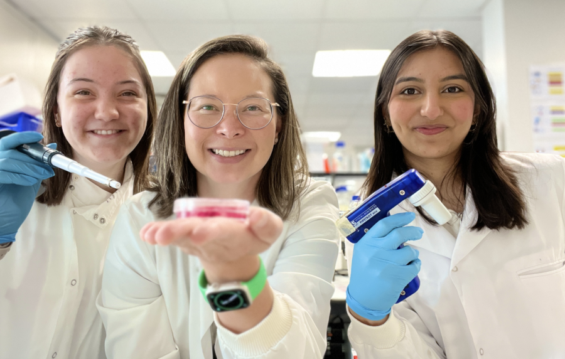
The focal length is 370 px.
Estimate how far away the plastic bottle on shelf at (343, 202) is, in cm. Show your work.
Edge pixels: (340, 185), (345, 213)
Real size ≈ 22.8 cm
Size in pixels = √((345 − 340)² + (213 − 185)²) = 28 px
Distance = focal length × real size / size in pixels = 370 × 22.8 / 28 = 301.3 cm
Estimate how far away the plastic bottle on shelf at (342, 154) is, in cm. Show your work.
Edge pixels: (340, 140), (341, 172)
Real size ≈ 38.8 cm
Size in pixels = √((341 − 340)² + (172 − 140)²) = 32 px
Distance = focal length × real size / size in pixels = 370 × 38.8 / 32 = 448.6 cm
